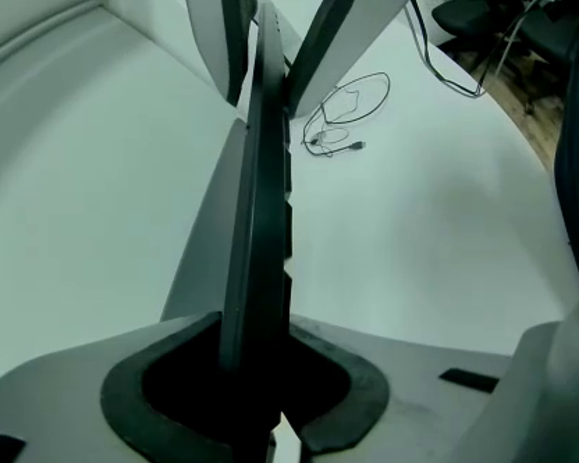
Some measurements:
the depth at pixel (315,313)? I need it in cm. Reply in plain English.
Looking through the camera, pixel (315,313) is about 43.2 centimeters away.
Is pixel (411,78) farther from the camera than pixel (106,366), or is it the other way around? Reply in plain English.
Looking at pixel (411,78) and pixel (106,366), the one further back is pixel (411,78).
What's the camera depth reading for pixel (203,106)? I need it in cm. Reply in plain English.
From the lens, pixel (203,106) is about 68.3 centimeters away.
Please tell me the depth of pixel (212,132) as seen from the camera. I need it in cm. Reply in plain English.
Pixel (212,132) appears at a camera distance of 69.3 centimeters.
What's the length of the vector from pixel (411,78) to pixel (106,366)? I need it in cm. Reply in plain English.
The distance separating pixel (411,78) and pixel (106,366) is roughly 81.3 centimeters.
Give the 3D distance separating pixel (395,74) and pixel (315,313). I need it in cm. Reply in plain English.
Between pixel (395,74) and pixel (315,313), the distance is 73.1 centimeters.
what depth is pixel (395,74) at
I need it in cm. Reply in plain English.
The distance from the camera to pixel (395,74) is 55.9 centimeters.
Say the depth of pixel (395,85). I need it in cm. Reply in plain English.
Relative to the camera, pixel (395,85) sits at a depth of 54.5 centimeters.
